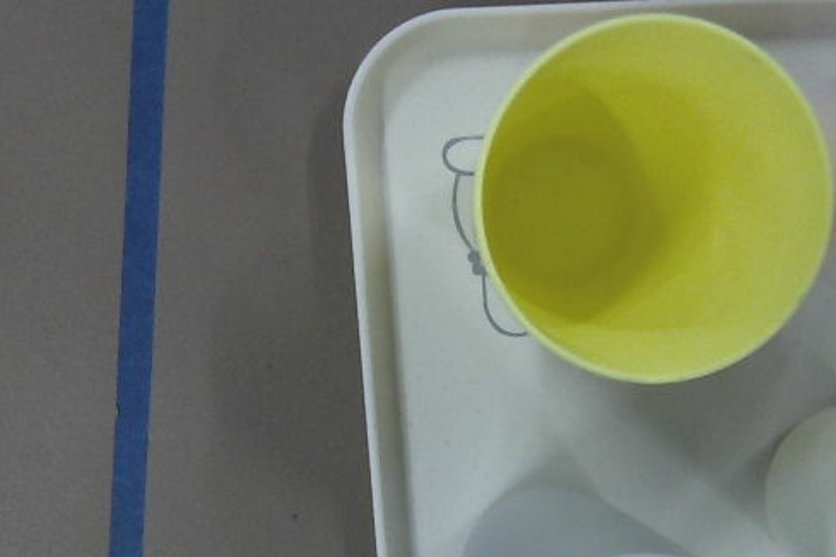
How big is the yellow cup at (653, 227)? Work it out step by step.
Physical size ≈ 7.6 cm
Edges: (653, 16), (653, 383)
Apparent size = 383 - 16 = 367 px
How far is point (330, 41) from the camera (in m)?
0.239
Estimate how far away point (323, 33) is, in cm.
23.9
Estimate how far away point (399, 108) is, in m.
0.241
